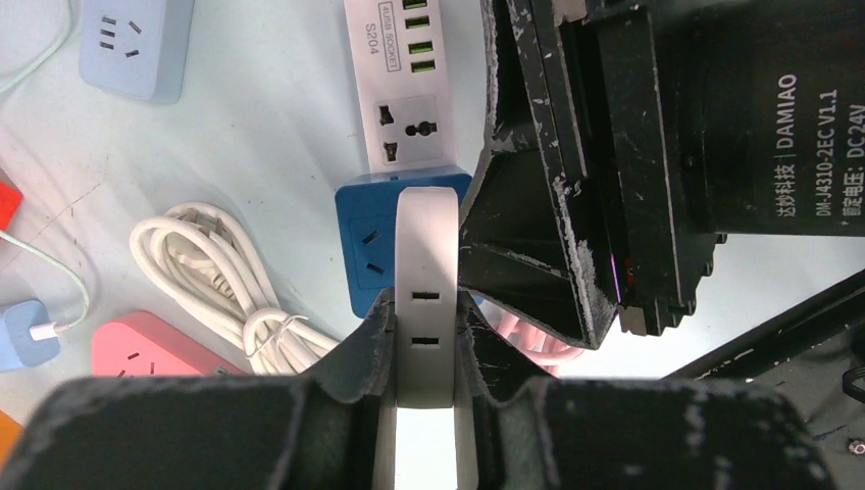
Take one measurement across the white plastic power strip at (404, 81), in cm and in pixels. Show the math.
Actual size ≈ 4.8 cm
Endpoints: (358, 87), (447, 76)
Apparent size = sqrt((447 - 358)^2 + (87 - 76)^2) = 90 px
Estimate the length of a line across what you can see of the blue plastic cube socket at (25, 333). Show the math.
Actual size ≈ 4.2 cm
Endpoints: (20, 303), (31, 366)
Apparent size = sqrt((31 - 20)^2 + (366 - 303)^2) = 64 px
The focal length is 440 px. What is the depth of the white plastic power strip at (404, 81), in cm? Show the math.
Depth = focal length * actual size / apparent size = 440 * 4.8 / 90 = 23.5 cm
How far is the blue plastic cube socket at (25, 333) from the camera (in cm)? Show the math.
Depth = focal length * actual size / apparent size = 440 * 4.2 / 64 = 28.9 cm
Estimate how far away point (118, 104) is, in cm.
27.1
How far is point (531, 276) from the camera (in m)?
0.148
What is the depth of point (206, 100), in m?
0.268
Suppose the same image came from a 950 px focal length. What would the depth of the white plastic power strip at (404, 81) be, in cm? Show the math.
Depth = focal length * actual size / apparent size = 950 * 4.8 / 90 = 50.7 cm
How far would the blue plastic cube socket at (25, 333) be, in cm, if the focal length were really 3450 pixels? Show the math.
Depth = focal length * actual size / apparent size = 3450 * 4.2 / 64 = 226.4 cm
